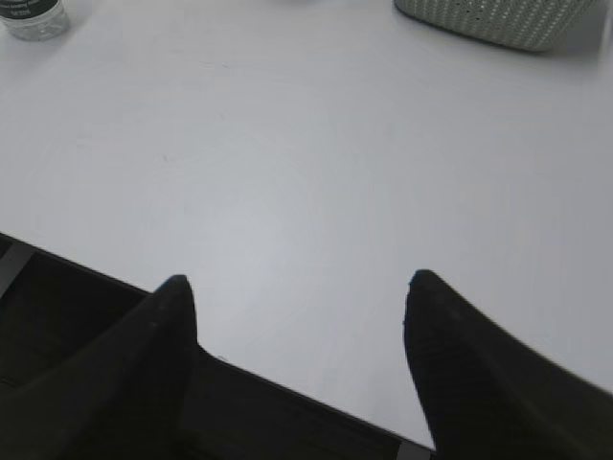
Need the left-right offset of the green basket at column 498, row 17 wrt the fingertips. Right: 178mm.
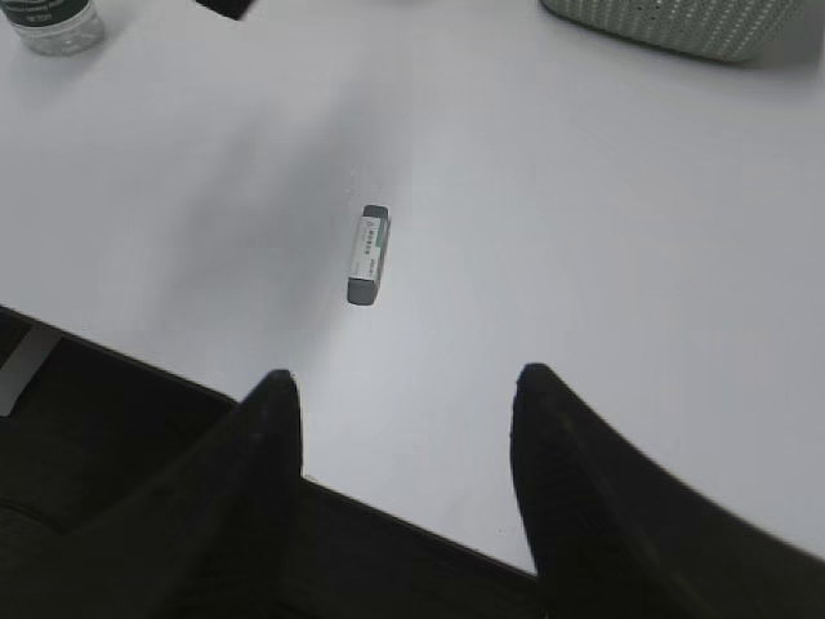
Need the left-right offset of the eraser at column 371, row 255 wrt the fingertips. Left: 17mm.
